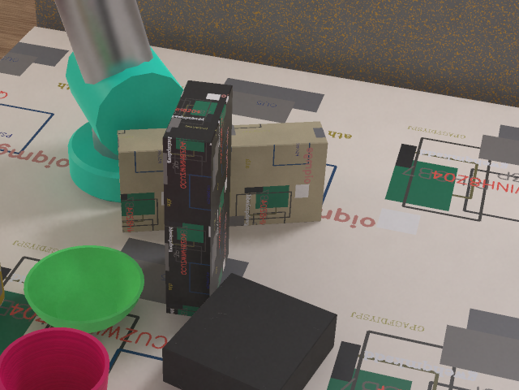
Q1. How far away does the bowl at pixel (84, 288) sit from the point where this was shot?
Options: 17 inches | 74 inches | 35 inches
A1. 35 inches

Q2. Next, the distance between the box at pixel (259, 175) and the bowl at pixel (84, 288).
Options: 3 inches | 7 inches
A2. 7 inches

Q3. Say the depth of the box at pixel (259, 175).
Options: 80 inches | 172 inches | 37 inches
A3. 37 inches

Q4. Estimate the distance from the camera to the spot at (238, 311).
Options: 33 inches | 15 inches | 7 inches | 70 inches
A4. 33 inches

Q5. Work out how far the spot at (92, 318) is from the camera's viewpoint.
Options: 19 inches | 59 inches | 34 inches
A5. 34 inches

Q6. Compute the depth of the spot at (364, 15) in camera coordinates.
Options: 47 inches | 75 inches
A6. 47 inches

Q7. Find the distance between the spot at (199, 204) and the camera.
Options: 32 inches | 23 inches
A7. 32 inches

